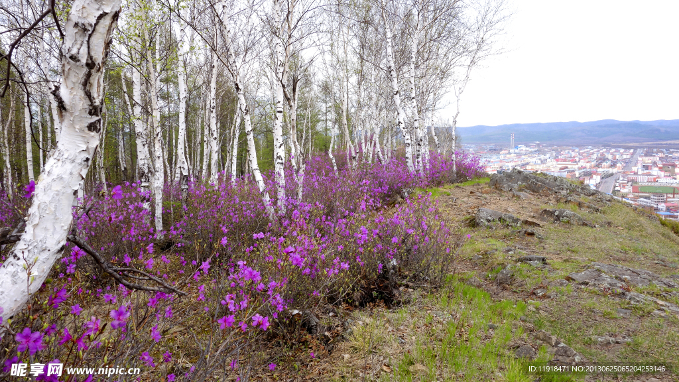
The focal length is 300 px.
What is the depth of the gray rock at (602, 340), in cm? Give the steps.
Endpoints: (592, 340), (615, 339)
True size ≈ 20.3 cm
Size in pixels = √((615 - 592)² + (340 - 339)²) = 23 px
Distance from the camera = focal length × true size / size in pixels = 300 × 20.3 / 23 = 264.8 cm
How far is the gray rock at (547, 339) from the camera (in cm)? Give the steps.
Endpoints: (536, 332), (558, 343)
True size ≈ 23.6 cm
Size in pixels = √((558 - 536)² + (343 - 332)²) = 25 px
Distance from the camera = focal length × true size / size in pixels = 300 × 23.6 / 25 = 283.2 cm
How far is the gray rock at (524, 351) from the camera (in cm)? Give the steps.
Endpoints: (514, 352), (536, 354)
True size ≈ 18.4 cm
Size in pixels = √((536 - 514)² + (354 - 352)²) = 22 px
Distance from the camera = focal length × true size / size in pixels = 300 × 18.4 / 22 = 250.9 cm
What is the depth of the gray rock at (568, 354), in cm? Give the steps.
Endpoints: (555, 346), (582, 360)
True size ≈ 25.4 cm
Size in pixels = √((582 - 555)² + (360 - 346)²) = 30 px
Distance from the camera = focal length × true size / size in pixels = 300 × 25.4 / 30 = 254.0 cm
